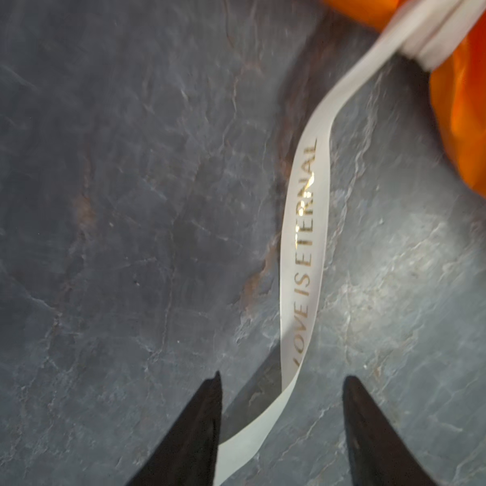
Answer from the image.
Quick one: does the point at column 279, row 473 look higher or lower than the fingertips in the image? lower
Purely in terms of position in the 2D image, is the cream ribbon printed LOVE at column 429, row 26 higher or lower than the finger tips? higher
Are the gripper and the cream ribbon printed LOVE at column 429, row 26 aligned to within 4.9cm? no
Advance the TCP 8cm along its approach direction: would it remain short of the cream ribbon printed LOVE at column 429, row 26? no
